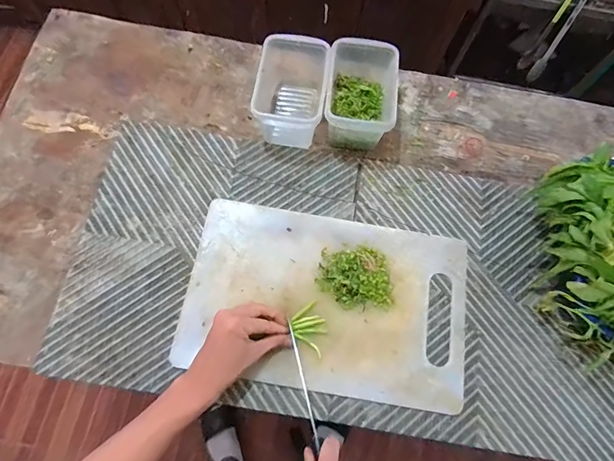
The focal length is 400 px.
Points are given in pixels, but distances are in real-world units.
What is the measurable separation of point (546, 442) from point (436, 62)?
1.280 metres

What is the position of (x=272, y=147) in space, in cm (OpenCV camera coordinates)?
(-5.7, -13.7, 65.6)

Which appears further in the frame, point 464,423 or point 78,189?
point 78,189

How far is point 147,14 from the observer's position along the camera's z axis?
57.43 inches

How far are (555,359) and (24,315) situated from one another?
753 mm

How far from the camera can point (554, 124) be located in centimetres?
69.4

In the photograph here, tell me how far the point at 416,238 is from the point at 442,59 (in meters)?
1.087

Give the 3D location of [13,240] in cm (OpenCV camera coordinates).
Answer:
(-43.3, 1.4, 58.7)

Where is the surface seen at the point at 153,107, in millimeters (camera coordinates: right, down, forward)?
(-261, -210, 675)

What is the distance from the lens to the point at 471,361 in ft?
1.818

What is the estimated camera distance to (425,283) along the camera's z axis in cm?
58.7

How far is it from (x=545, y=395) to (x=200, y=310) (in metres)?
0.492

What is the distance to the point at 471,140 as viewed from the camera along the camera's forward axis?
67.9 centimetres

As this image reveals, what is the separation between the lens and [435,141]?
679 mm

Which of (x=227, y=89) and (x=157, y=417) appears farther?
(x=227, y=89)

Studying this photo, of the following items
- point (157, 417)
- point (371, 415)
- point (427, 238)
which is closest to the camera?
point (157, 417)

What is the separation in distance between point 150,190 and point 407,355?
1.488 ft

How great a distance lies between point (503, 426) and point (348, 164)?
0.433 m

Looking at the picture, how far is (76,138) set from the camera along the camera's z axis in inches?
25.85

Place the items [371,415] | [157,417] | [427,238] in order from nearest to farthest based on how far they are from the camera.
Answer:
1. [157,417]
2. [371,415]
3. [427,238]

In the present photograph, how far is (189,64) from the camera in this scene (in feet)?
2.315

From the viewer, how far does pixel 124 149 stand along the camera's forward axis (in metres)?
0.646

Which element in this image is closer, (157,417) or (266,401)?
(157,417)
